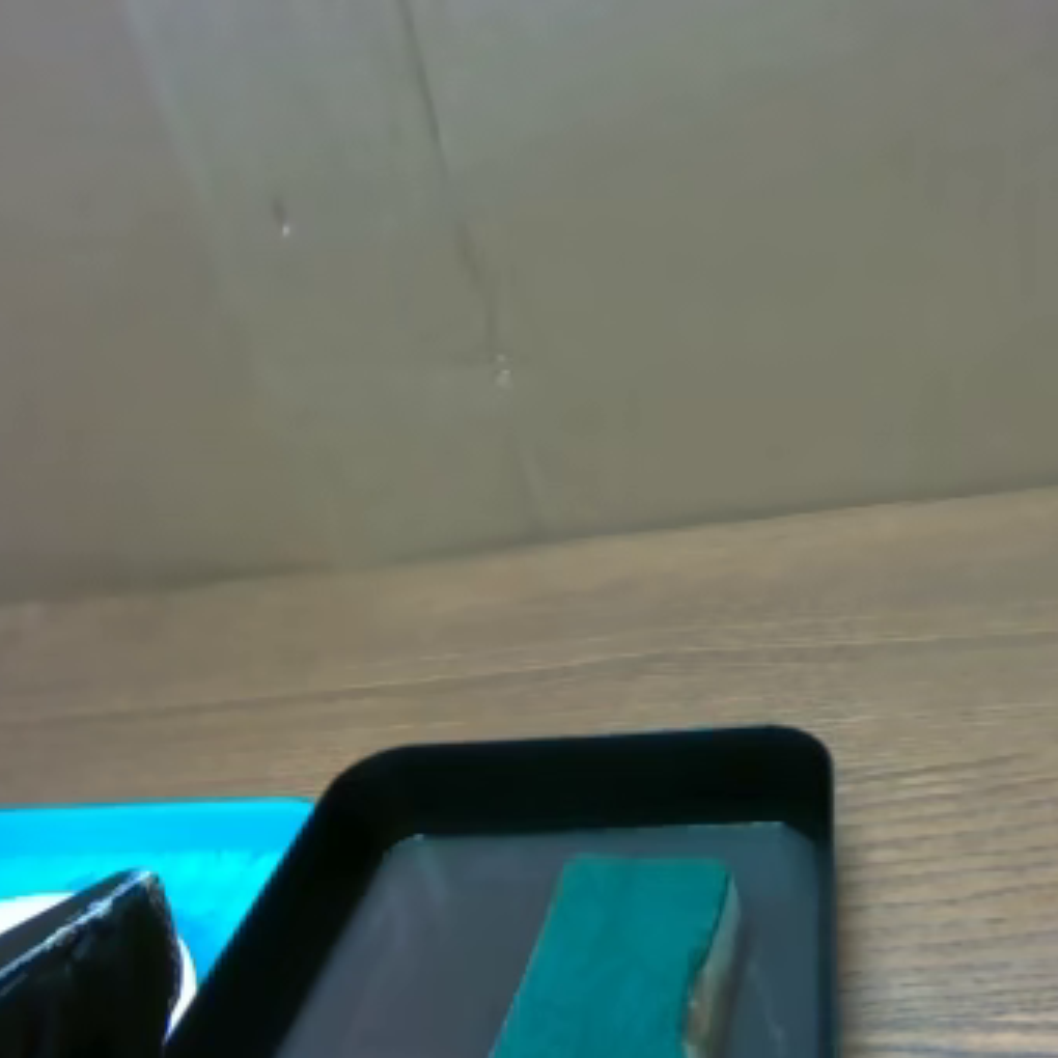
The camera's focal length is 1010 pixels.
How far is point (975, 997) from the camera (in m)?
0.294
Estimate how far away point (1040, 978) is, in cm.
29.5
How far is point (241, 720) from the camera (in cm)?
51.5
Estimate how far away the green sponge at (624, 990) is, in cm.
29.0
